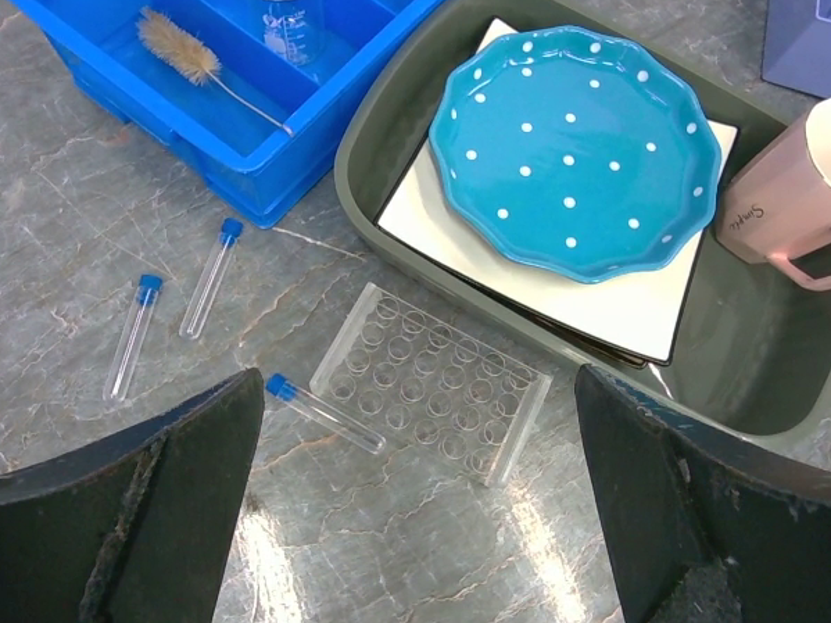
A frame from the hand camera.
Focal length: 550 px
Q: If the picture were rotated 90 degrees to the right, would the pink mug sit above or below the blue cap located at column 280, row 386?
A: Below
Q: Would the pink mug have a bigger row number than the blue cap located at column 280, row 386 in an image array where row 0 is the top?
A: No
Q: Making a two-panel strip of the pink mug and the blue cap located at column 280, row 386 arranged as they are in the photo, which panel goes on the right, the blue cap located at column 280, row 386 or the pink mug?
A: The pink mug
